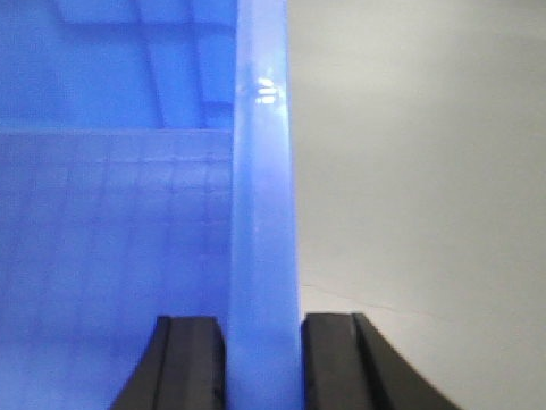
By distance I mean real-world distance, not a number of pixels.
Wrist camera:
The Euclidean distance from the spot at column 156, row 190 to the spot at column 98, row 58 measures 8.2 cm.
The Euclidean distance from the spot at column 131, row 118 to the spot at column 10, row 231 measures 9.1 cm.
The Euclidean distance from the spot at column 106, row 178 to the spot at column 192, row 106 measures 6.6 cm.
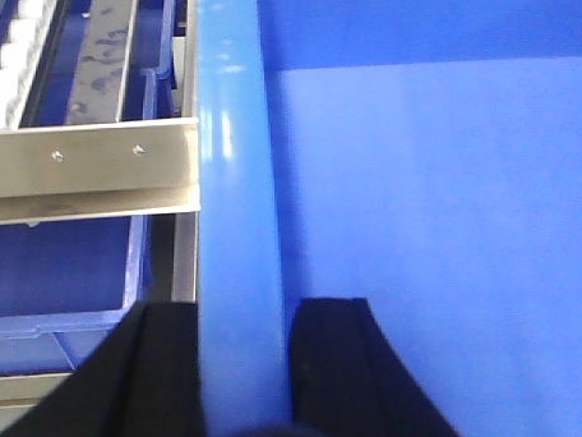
The Euclidean distance from the spot at column 202, row 69 to the spot at column 530, row 308 measures 22.2 cm.
The Euclidean distance from the spot at column 380, row 169 to the spot at column 54, row 276 measures 71.3 cm.
The Euclidean distance from the spot at column 290, row 293 to the spot at column 252, row 168 measures 23.3 cm.
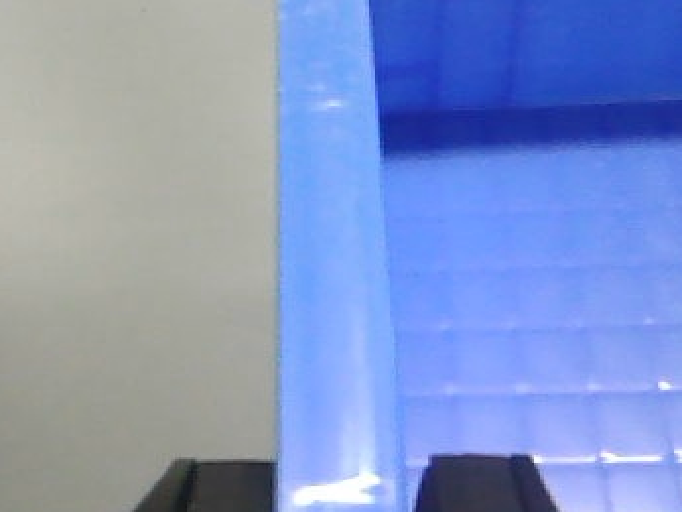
The Euclidean distance from the spot at column 539, row 459 to the spot at column 310, row 28 measures 16.7 cm.
The Euclidean distance from the spot at column 592, row 89 to the spot at column 655, row 107 measures 2.3 cm.
The Euclidean distance from the spot at column 564, row 258 to the spot at column 578, row 152 measures 4.5 cm.
